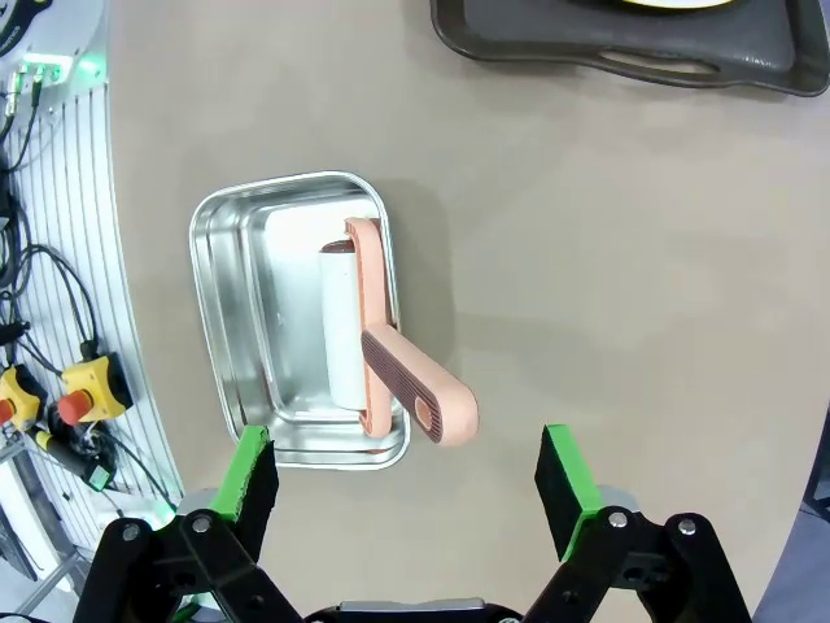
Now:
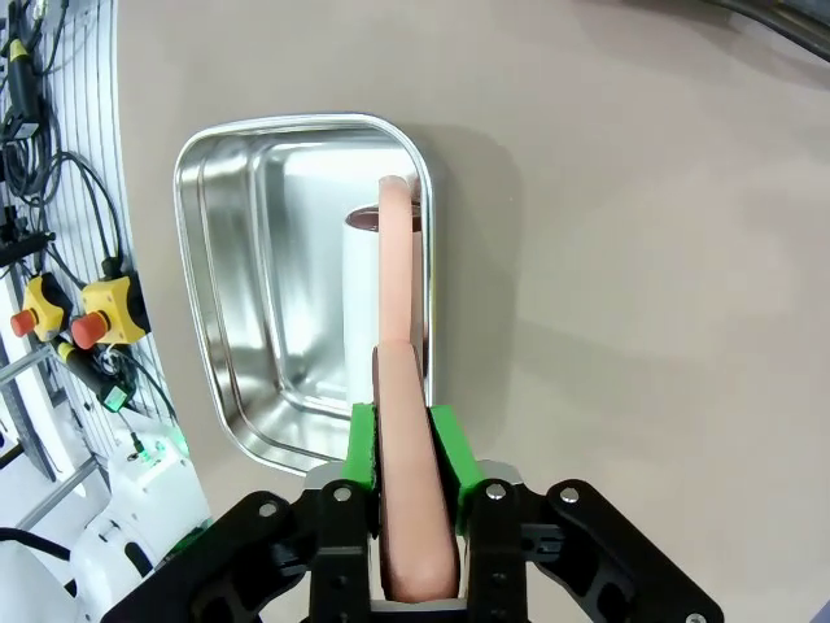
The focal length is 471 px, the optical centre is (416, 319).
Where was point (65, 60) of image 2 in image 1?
[32, 157]
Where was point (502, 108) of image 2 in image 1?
[424, 162]
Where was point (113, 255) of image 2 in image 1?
[89, 338]
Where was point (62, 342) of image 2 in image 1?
[39, 431]
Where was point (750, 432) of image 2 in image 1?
[659, 371]
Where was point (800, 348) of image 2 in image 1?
[680, 294]
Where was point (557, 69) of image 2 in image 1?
[458, 129]
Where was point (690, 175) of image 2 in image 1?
[563, 186]
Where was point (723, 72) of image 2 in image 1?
[575, 108]
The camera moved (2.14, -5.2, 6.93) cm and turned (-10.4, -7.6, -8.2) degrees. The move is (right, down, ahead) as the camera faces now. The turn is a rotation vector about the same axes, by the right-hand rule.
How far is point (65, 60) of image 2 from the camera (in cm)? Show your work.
Same point in image 1: (32, 157)
Lens distortion: too large to triangulate
Depth ≈ 42.7 cm
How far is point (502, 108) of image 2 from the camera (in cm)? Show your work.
Same point in image 1: (424, 162)
Lens distortion: too large to triangulate
Depth ≈ 19.3 cm
